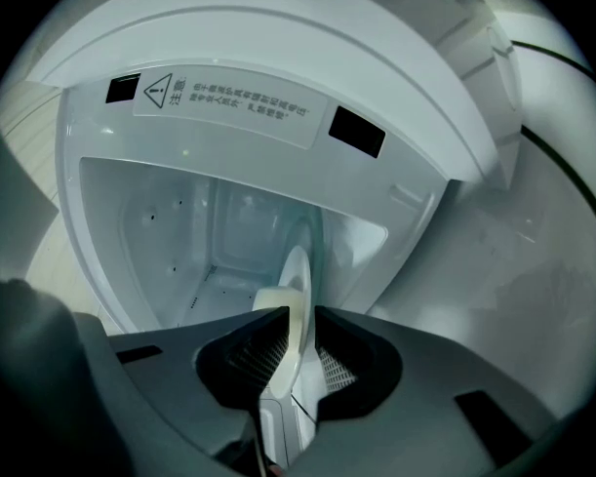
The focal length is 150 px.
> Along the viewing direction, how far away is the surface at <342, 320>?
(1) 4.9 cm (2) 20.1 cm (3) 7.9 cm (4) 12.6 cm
3
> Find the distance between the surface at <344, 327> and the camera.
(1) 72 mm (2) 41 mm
1
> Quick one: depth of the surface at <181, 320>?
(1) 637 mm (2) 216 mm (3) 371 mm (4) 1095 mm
2
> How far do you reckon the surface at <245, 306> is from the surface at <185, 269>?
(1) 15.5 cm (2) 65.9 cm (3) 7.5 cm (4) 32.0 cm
1
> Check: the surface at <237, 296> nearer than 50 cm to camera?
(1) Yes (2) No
1
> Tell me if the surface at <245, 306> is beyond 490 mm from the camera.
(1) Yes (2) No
2
